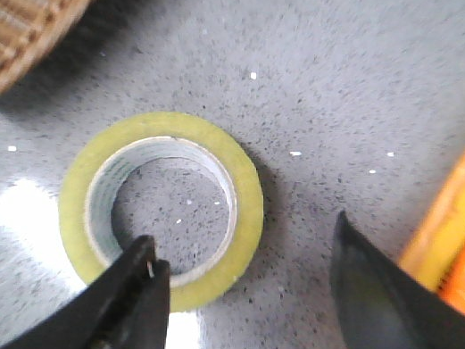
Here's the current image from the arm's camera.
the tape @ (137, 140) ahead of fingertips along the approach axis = 5.2in
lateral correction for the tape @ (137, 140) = left
